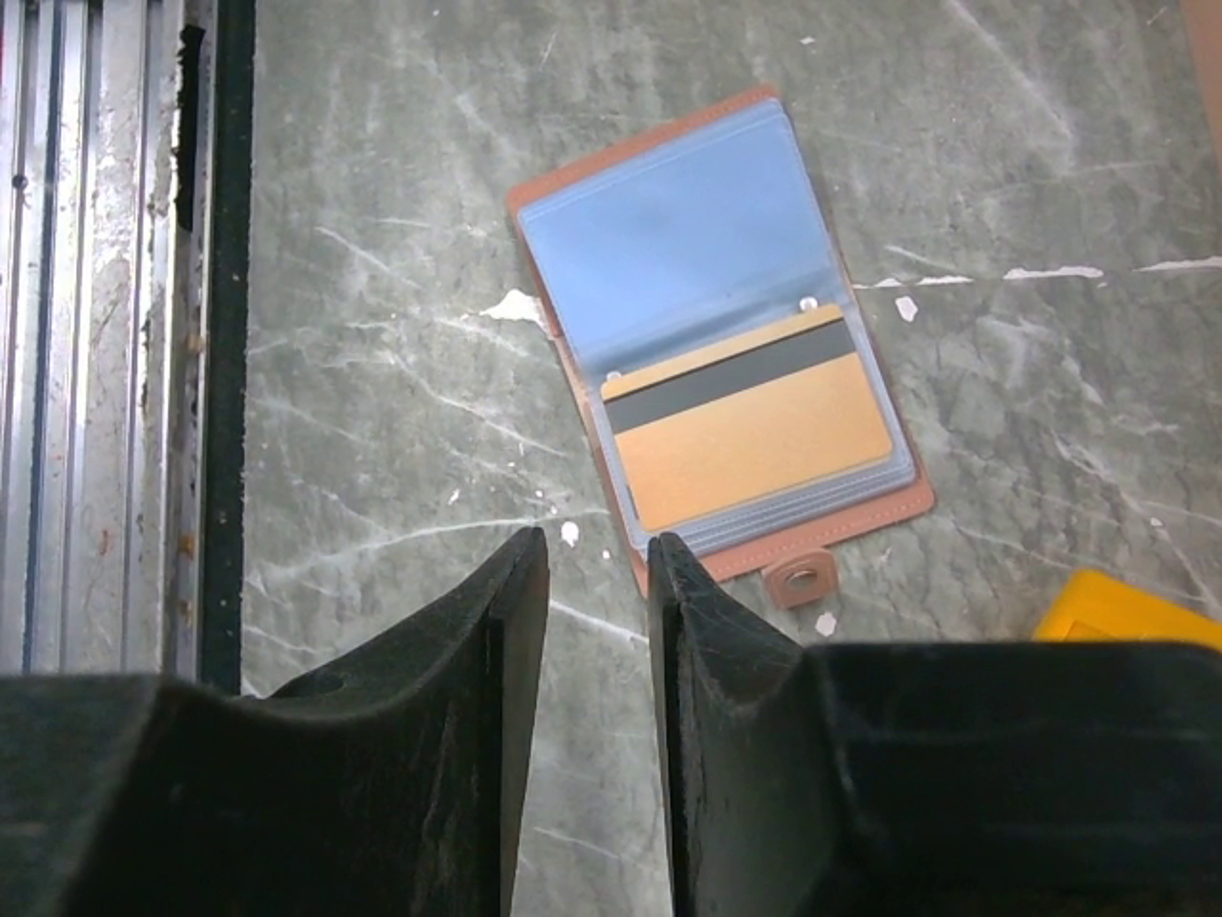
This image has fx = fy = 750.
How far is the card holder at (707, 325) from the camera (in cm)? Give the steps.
Physical size ≈ 17.2 cm
Opposite edges: (632, 138), (810, 601)
Apparent size = √((810 - 632)² + (601 - 138)²) = 496 px
Depth = focal length · physical size / apparent size = 750 · 17.2 / 496 = 26.0 cm
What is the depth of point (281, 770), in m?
0.044
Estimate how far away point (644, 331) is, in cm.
26.2
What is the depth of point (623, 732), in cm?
26.5
